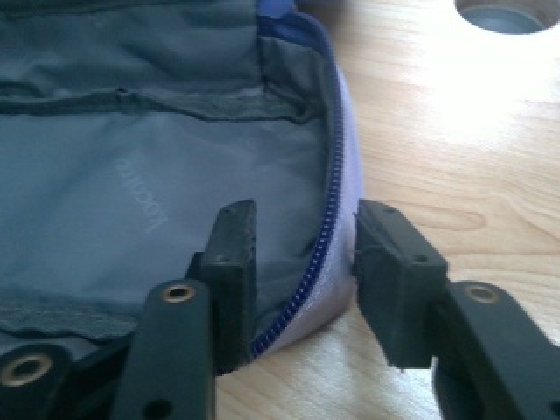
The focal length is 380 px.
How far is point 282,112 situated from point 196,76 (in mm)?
43

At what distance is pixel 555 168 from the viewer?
0.455ft

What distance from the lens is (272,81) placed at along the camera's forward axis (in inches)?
6.07

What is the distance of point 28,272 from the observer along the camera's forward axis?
0.361 ft

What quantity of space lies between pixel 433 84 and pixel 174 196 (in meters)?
0.121

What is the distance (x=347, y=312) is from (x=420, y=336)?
0.042m

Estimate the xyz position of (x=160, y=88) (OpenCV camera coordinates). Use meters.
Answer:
(-0.052, -0.053, 0.164)

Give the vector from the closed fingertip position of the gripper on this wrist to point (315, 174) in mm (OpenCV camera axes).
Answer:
(4, -18, 7)

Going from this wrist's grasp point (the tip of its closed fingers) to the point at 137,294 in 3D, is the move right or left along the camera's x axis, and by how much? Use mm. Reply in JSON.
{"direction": "left", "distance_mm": 45}

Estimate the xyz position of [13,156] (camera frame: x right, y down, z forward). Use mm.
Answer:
(-110, -22, 154)

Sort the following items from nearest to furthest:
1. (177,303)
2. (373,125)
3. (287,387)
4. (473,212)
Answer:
(177,303) < (287,387) < (473,212) < (373,125)

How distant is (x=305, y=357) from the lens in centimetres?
11.2

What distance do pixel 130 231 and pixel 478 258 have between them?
11.1 centimetres

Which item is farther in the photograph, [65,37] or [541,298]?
[65,37]

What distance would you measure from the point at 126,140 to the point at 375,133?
99 millimetres

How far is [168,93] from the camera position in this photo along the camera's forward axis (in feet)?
0.535

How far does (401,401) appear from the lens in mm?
104

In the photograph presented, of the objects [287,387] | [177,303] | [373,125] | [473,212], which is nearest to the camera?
[177,303]

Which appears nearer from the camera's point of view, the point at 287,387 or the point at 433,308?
the point at 433,308

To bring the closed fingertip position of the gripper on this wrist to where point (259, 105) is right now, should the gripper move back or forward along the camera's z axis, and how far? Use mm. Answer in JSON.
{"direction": "forward", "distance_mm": 39}

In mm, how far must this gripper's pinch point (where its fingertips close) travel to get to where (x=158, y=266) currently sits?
43

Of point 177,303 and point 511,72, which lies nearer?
point 177,303

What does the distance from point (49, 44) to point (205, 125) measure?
81 mm

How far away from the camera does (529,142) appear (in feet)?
0.478

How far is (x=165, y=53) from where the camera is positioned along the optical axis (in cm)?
15.7

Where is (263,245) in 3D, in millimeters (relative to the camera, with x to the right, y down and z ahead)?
(-5, 10, 105)

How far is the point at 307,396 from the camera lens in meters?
0.107
